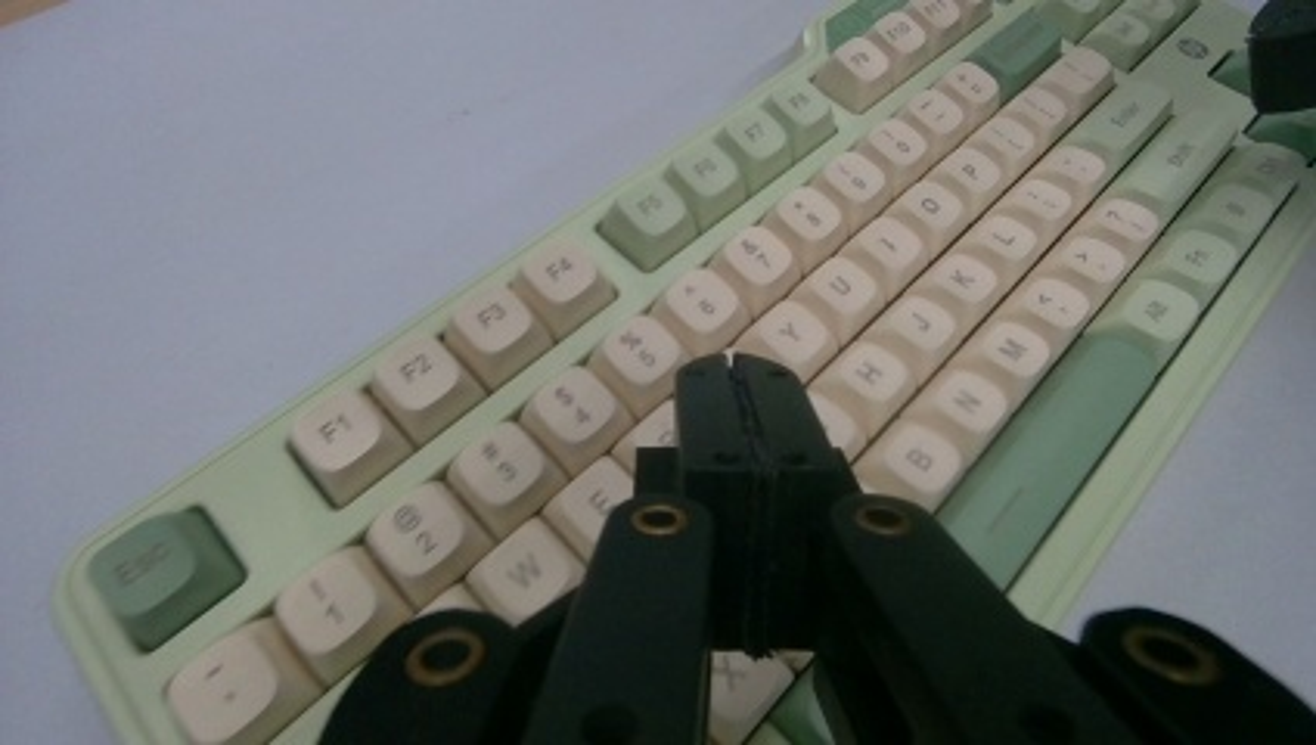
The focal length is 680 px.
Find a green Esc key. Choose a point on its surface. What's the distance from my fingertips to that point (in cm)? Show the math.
Where the fingertips would meet: at (715, 417), depth ~ 11.4 cm
Green Esc key: at (166, 569), depth ~ 11.6 cm
Ahead = object depth - fingertip depth = 11.6 - 11.4 = 0.2 cm
Right of the fingertips ~ -9.5 cm
Down from the fingertips ~ 2.7 cm
Total distance = sqrt(ahead**2 + right**2 + down**2) = sqrt(0.2**2 + (-9.5)**2 + 2.7**2) = 9.9 cm
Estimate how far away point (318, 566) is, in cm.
11.9
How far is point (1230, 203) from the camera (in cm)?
17.7
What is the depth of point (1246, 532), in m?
0.158
